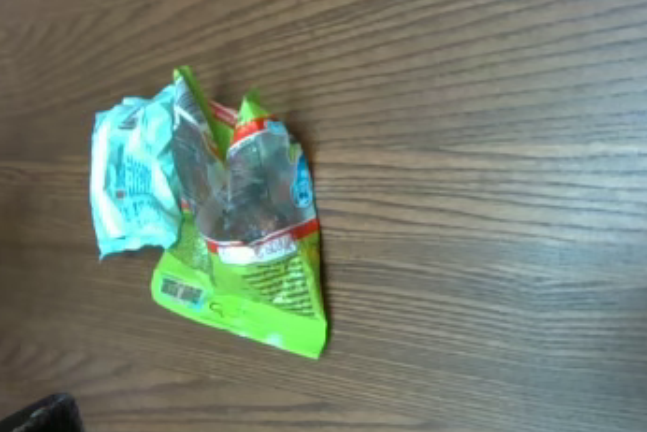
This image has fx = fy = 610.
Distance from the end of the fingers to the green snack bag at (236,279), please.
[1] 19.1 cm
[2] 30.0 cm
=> [2]
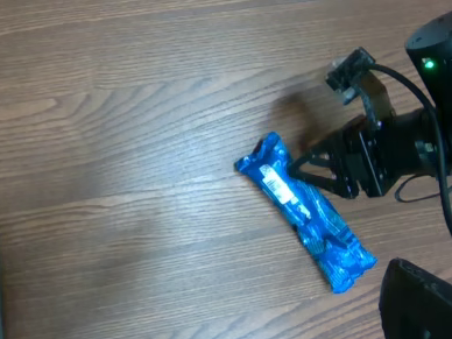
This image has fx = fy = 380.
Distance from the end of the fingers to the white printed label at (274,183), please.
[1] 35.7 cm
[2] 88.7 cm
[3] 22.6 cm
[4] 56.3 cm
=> [1]
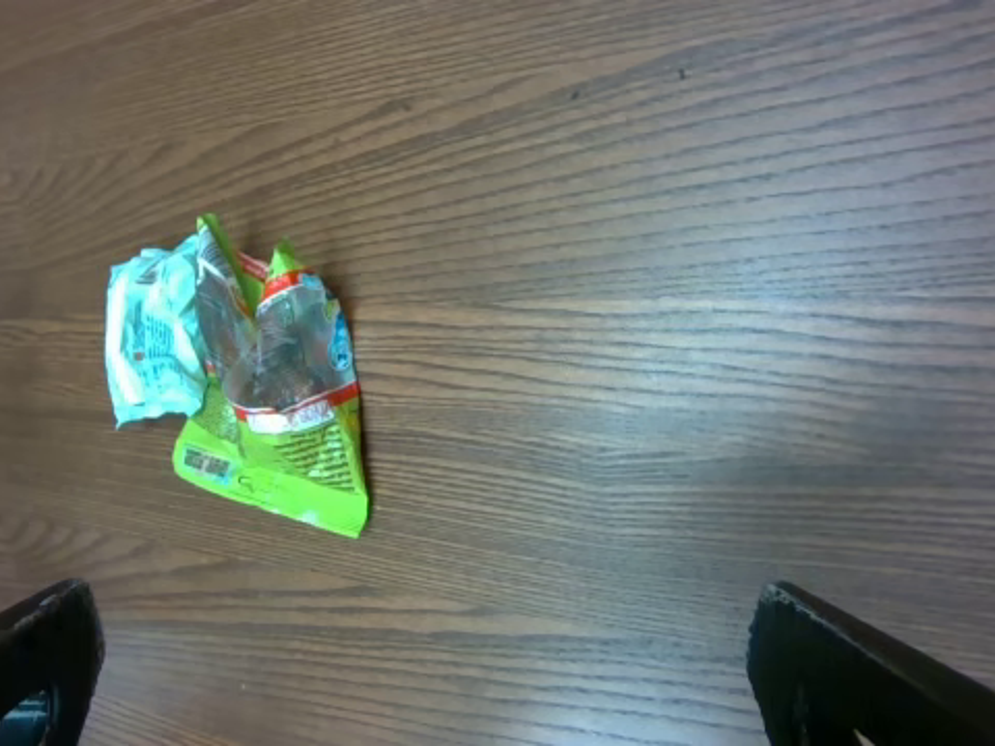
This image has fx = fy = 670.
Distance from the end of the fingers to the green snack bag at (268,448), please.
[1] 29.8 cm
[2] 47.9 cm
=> [1]
